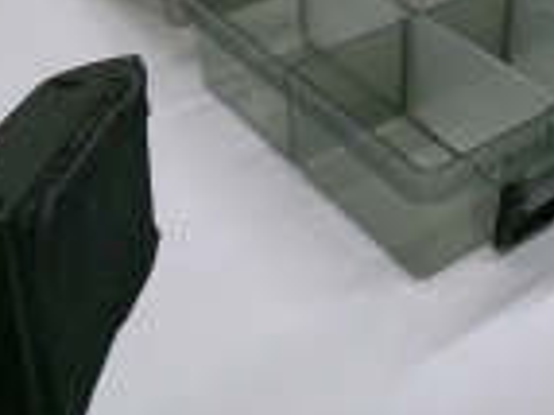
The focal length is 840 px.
[request] Can you tell if the point at (470, 269) is more than 44 cm away from the camera?
[reply] no
[request] distance camera the point at (338, 133)
No need to be exact.
[reply] That's 23 cm.
[request] Is distance camera to the point at (346, 75) smaller than 12 cm?
[reply] no
[request] I want the one farther from the camera, the point at (234, 413) or the point at (249, 261).
[reply] It would be the point at (249, 261).
